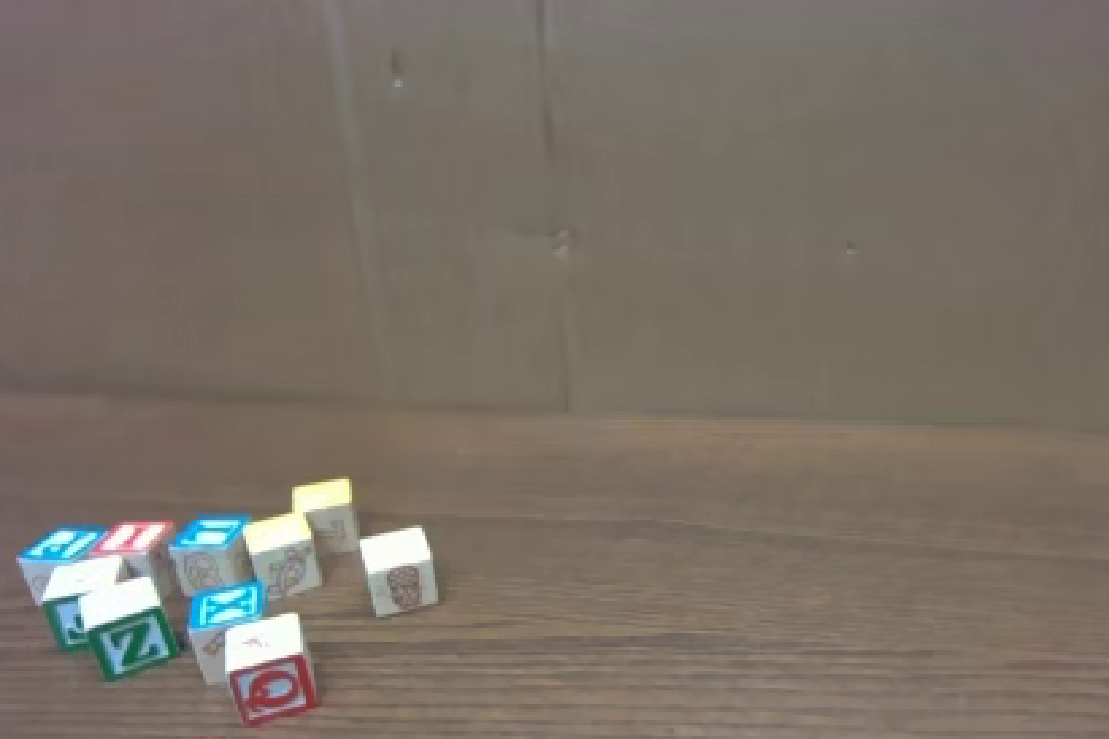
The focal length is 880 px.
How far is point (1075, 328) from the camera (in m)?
0.566
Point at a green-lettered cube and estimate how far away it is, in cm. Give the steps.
Location: (128, 634)
Opposite edges: (113, 589), (143, 671)
Size in the image = √((143 − 113)² + (671 − 589)²) = 87 px
Actual size ≈ 3.9 cm
Depth = focal length × actual size ÷ size in the image = 880 × 3.9 ÷ 87 = 39.4 cm
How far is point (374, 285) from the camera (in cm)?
62.9
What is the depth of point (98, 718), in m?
0.367
